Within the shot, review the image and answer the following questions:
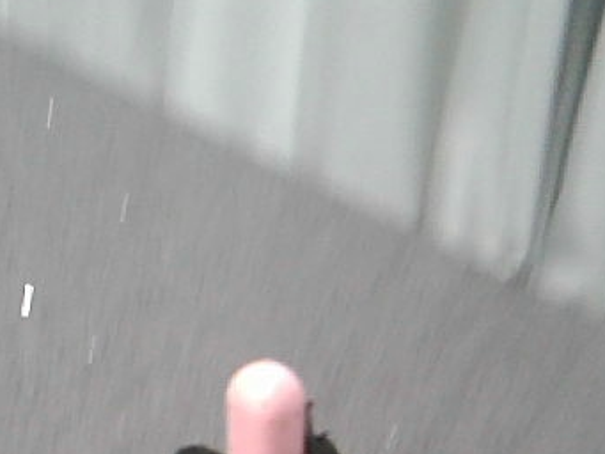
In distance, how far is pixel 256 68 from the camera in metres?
0.689

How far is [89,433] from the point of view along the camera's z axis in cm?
44.1

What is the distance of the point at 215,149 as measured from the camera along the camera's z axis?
705 mm

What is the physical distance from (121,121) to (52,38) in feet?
0.425

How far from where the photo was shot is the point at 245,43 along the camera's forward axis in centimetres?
68.7

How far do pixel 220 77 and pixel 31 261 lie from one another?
0.789 feet

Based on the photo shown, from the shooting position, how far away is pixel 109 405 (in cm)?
46.0

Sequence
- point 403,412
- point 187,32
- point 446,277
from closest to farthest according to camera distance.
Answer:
1. point 403,412
2. point 446,277
3. point 187,32

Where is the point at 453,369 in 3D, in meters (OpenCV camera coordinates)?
(0.092, 0.087, 0.539)

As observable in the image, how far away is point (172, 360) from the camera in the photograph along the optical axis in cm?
49.8

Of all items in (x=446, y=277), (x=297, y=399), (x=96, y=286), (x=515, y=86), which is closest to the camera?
(x=297, y=399)

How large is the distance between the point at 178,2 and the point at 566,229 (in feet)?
1.132

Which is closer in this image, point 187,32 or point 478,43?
point 478,43

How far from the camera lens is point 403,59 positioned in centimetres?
61.5

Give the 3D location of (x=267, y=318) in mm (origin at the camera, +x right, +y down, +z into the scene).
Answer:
(-22, 57, 546)

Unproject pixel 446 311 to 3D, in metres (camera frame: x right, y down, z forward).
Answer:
(0.095, 0.056, 0.585)

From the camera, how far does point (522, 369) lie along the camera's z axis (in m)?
0.550

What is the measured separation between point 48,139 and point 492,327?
1.186ft

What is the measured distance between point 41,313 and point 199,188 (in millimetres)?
182

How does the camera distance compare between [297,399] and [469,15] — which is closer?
[297,399]

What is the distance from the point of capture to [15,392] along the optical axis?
454mm

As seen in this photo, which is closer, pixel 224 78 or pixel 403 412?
pixel 403 412

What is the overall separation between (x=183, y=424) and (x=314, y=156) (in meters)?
0.291
